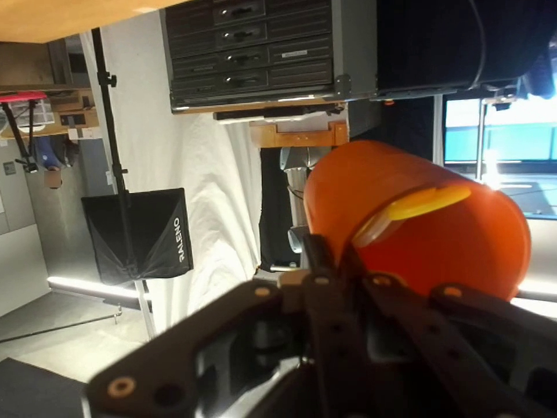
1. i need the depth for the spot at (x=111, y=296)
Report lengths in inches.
202 inches
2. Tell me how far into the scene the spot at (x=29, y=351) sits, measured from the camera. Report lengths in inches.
179 inches
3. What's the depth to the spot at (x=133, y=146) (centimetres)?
180 centimetres
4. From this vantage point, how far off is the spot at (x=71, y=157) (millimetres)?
4241 millimetres
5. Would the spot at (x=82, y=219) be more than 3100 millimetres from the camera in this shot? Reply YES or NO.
YES
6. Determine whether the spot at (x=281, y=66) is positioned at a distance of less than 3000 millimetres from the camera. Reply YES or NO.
YES
